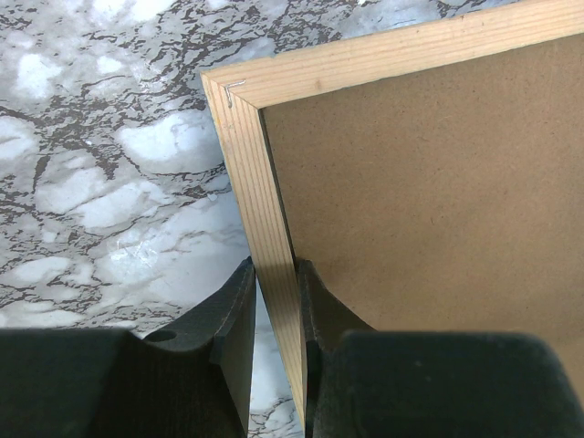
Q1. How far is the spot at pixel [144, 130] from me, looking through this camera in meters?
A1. 0.128 metres

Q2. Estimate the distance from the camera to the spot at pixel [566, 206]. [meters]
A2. 0.168 metres

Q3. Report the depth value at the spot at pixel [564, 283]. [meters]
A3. 0.186 metres

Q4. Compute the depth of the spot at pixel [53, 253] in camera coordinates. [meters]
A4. 0.138 metres

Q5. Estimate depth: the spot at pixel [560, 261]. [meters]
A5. 0.180 metres

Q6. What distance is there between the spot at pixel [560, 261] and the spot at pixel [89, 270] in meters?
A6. 0.222 metres

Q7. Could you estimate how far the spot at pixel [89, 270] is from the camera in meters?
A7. 0.144 metres

